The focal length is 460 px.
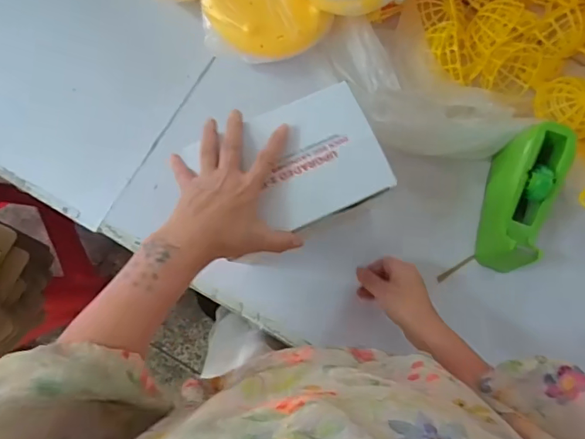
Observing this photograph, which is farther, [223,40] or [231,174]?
[223,40]

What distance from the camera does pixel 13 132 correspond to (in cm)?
98.6

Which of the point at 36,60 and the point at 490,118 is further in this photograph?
the point at 36,60

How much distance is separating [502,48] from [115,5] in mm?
838

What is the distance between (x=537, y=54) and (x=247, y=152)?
471 millimetres

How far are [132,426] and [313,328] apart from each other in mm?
337

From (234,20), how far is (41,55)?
599mm

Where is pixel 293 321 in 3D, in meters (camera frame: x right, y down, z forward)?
(0.004, 0.141, 0.670)

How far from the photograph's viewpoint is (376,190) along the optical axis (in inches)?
19.21

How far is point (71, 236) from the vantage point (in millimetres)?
1237

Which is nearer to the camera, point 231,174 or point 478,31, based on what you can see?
point 231,174

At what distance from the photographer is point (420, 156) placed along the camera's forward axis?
0.656m

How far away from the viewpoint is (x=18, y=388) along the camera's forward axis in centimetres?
30.0

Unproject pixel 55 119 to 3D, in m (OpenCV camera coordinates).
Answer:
(-0.525, -0.226, 1.039)

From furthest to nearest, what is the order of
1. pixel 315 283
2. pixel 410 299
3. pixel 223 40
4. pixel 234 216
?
1. pixel 315 283
2. pixel 223 40
3. pixel 410 299
4. pixel 234 216

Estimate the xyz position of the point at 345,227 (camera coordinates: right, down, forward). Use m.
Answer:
(0.078, 0.009, 0.671)

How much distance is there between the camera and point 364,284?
615mm

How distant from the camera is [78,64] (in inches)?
40.77

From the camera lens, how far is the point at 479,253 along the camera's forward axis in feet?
2.176

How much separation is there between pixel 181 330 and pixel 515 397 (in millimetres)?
1148

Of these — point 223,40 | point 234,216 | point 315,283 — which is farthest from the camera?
point 315,283

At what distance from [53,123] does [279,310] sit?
72.0 cm

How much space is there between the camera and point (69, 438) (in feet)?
1.074
